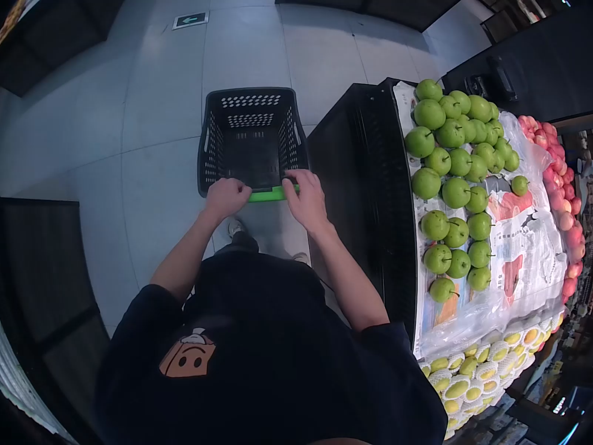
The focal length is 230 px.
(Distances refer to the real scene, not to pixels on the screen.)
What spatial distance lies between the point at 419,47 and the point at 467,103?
1.917 m

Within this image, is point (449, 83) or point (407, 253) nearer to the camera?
point (407, 253)

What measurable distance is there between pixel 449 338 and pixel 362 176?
545 mm

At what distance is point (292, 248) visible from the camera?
4.673 ft

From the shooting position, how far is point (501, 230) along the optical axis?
497mm

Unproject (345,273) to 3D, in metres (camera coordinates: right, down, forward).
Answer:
(0.090, 0.094, 0.410)

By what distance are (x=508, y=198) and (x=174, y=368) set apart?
2.819 ft

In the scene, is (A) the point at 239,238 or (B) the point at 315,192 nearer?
(B) the point at 315,192

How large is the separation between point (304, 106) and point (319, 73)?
32.0 centimetres

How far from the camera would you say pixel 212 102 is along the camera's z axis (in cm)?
80.8

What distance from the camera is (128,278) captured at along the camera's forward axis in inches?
45.26

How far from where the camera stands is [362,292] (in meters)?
0.382

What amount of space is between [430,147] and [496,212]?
345mm

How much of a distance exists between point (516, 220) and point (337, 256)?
0.613 metres

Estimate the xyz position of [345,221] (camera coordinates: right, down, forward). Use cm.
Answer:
(16.1, -0.2, 74.8)

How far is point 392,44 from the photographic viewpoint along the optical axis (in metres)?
1.476

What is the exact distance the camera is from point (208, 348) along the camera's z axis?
197 millimetres

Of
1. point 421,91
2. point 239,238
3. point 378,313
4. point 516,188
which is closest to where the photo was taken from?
point 378,313

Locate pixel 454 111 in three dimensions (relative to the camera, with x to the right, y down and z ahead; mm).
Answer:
(406, -278, 432)

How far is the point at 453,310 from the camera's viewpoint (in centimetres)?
54.8

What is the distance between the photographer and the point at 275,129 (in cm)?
122.3

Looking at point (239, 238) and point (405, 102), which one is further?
point (239, 238)

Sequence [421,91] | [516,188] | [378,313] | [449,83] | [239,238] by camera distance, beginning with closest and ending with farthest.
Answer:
[378,313] < [421,91] < [516,188] < [239,238] < [449,83]
